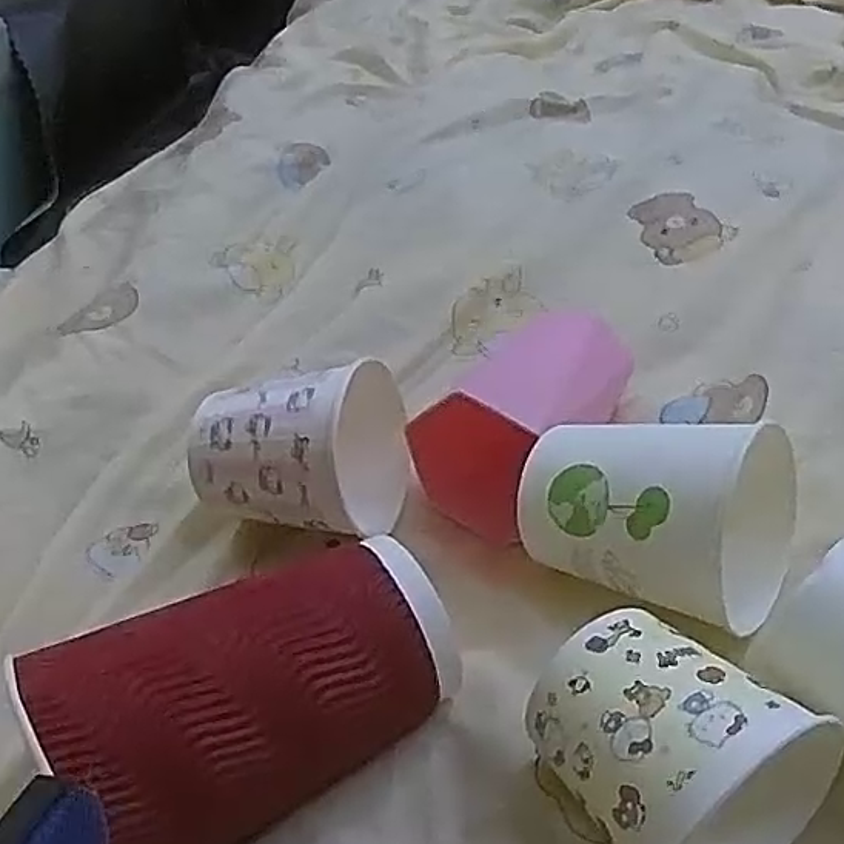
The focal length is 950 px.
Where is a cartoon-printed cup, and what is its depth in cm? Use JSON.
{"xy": [699, 772], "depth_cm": 22.2}
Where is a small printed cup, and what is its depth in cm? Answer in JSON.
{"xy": [683, 515], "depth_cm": 28.8}
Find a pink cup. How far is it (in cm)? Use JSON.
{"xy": [553, 370], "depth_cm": 36.9}
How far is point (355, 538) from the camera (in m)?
0.381
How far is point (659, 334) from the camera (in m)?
0.447
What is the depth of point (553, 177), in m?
0.593
